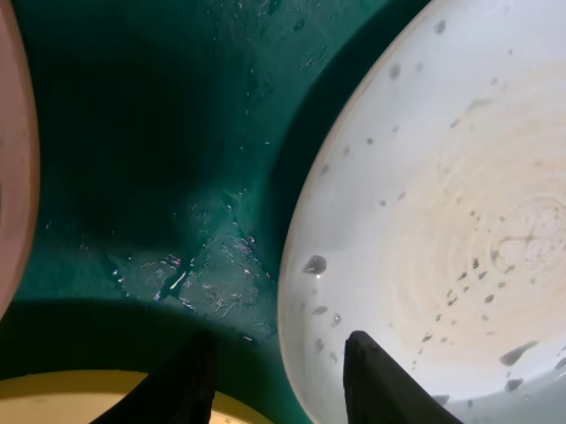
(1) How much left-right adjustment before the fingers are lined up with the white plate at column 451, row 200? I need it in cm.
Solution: 5.3 cm to the right
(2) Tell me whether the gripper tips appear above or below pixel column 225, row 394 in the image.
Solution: above
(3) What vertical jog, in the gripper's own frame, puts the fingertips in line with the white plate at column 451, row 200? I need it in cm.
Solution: 2.4 cm up
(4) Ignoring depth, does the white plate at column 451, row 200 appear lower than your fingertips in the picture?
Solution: no
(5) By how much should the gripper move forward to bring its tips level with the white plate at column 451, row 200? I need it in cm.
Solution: 3.7 cm
